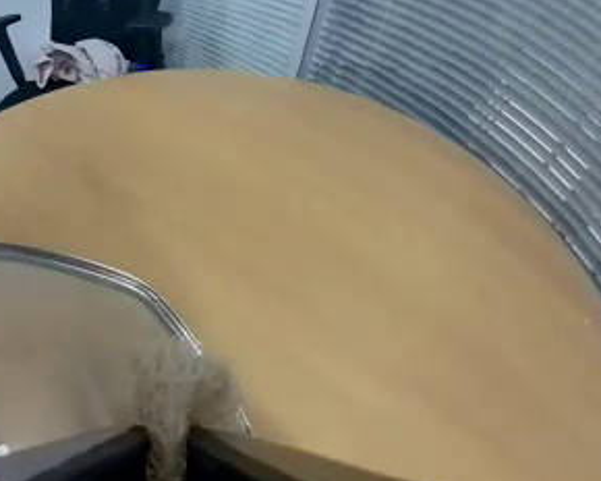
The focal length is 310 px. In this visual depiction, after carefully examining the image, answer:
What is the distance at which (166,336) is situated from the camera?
0.556ft

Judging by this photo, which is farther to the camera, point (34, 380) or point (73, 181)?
point (73, 181)

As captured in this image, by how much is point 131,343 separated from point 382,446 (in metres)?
0.171

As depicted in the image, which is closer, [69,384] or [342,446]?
[69,384]

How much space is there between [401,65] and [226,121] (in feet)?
1.639

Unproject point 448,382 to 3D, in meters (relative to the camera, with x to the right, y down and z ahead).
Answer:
(0.121, 0.105, 0.241)

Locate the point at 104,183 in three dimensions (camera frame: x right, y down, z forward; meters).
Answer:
(-0.167, -0.055, 0.238)

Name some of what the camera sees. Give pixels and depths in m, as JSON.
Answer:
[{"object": "scrubbing wad", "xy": [175, 378], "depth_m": 0.101}]

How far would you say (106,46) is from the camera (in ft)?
2.993

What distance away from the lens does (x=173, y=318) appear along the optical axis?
0.178 meters

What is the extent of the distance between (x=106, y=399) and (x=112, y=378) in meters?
0.013

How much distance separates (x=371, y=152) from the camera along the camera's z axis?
17.58 inches

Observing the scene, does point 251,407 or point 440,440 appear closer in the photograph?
point 251,407

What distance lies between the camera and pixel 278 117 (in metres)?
0.428

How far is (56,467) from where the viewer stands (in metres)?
0.050

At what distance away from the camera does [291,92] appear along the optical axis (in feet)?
1.672

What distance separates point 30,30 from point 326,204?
1913 millimetres

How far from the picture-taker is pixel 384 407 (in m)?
0.205
